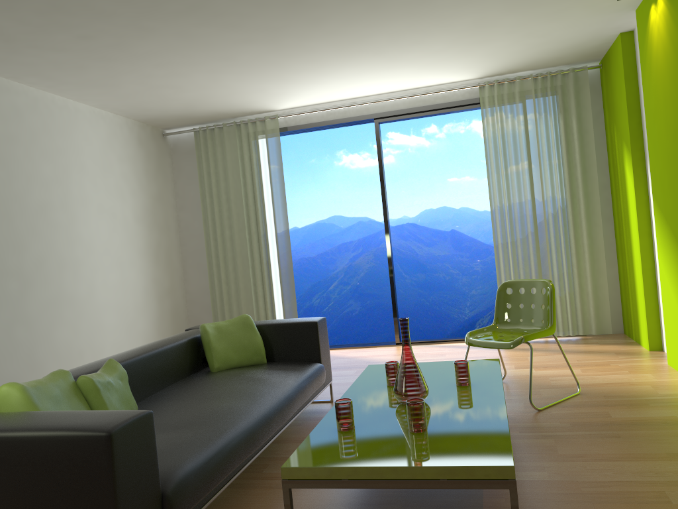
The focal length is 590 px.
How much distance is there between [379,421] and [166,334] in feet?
14.2

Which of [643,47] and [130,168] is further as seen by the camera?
[130,168]

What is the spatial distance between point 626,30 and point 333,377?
3.75 meters

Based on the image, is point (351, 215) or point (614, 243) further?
point (351, 215)

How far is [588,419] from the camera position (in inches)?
131

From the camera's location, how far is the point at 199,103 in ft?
18.7

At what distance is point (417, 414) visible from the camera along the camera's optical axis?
2.33 meters

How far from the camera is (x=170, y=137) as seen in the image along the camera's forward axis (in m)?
6.80

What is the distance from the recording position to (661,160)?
4065 millimetres

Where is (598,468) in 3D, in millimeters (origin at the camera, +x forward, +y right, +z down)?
(2657, 1173, 966)

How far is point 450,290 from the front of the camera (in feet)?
40.1

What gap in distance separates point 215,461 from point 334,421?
21.3 inches

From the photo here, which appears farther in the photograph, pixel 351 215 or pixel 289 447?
pixel 351 215

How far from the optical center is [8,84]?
4498 mm

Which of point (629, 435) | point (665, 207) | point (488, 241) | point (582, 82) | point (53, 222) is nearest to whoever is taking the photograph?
point (629, 435)

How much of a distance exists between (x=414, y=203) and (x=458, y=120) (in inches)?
75.2

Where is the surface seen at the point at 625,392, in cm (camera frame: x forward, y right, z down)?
(377, 184, 89)

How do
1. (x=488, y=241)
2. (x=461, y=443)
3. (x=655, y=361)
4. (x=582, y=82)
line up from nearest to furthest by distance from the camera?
1. (x=461, y=443)
2. (x=655, y=361)
3. (x=582, y=82)
4. (x=488, y=241)

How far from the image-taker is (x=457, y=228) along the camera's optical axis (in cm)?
1215

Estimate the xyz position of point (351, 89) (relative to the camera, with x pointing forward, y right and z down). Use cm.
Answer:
(575, 13, -162)

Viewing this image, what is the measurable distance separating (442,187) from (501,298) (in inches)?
324

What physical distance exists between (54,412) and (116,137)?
4289mm

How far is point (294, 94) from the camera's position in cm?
574
